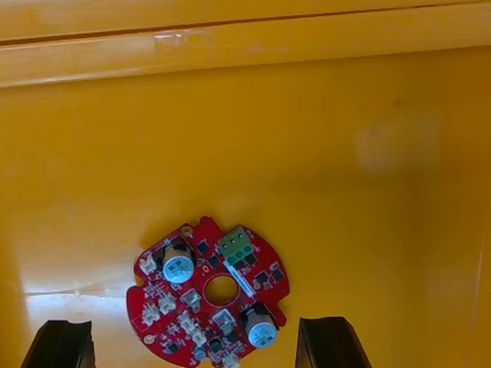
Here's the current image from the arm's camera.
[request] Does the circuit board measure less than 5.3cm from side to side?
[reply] Nope
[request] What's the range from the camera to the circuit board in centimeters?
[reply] About 25.8cm
